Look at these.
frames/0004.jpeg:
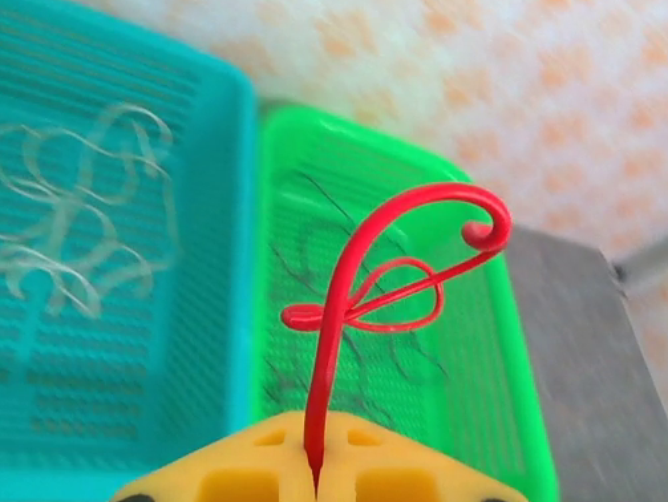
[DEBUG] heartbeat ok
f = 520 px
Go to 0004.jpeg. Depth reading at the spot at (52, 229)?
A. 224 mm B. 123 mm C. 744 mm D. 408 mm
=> D
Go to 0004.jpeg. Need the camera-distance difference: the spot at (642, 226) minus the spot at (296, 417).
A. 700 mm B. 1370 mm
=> A
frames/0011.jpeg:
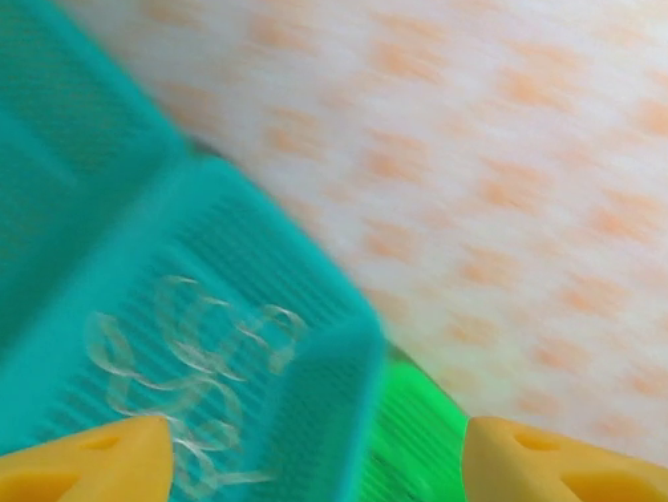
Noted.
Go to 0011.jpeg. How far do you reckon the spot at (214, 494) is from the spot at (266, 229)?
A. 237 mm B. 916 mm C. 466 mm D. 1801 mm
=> A
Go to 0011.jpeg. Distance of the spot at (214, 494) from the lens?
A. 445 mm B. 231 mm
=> A
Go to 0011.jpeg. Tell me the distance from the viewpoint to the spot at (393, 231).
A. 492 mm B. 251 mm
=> A
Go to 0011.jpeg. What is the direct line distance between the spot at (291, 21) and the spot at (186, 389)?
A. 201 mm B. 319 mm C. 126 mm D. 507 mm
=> B
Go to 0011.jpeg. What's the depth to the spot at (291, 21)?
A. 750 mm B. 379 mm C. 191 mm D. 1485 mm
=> B
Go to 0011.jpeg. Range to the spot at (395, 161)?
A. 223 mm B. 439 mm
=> B
